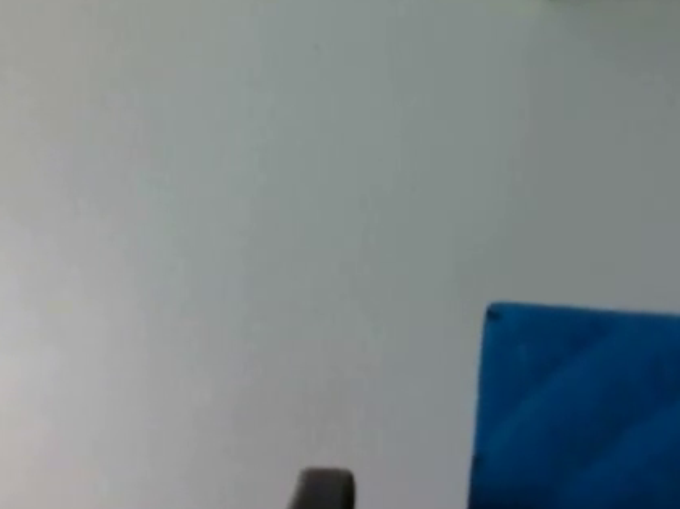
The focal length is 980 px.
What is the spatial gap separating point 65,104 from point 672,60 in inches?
5.02

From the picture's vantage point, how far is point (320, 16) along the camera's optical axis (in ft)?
0.67

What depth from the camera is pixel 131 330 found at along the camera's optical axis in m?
0.20

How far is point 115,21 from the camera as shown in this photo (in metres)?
0.22

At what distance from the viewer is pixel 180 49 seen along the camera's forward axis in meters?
0.21

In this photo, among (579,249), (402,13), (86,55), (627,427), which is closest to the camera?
(627,427)

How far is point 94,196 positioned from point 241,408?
5.8 centimetres

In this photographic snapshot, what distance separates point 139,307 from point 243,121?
0.04 meters

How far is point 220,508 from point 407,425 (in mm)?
41

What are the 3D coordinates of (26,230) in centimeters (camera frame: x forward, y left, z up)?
(21.7, 6.9, 0.5)

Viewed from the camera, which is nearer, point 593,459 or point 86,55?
point 593,459

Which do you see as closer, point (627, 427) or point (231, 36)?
point (627, 427)

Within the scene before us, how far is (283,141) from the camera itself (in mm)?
200

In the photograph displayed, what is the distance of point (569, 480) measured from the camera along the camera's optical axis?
0.388 ft

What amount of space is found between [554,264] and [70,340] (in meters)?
0.10

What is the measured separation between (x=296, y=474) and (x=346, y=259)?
0.138ft

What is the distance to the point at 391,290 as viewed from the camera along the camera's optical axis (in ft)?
0.61

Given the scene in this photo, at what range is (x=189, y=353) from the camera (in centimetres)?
19.8

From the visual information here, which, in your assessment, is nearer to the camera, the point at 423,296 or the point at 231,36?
the point at 423,296

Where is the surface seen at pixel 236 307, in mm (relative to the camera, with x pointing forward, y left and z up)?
(196, 21, -11)

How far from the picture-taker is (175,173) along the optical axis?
20.7 centimetres

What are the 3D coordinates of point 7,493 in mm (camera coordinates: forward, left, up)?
(205, 69, -50)

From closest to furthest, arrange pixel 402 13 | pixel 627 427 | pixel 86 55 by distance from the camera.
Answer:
pixel 627 427 < pixel 402 13 < pixel 86 55
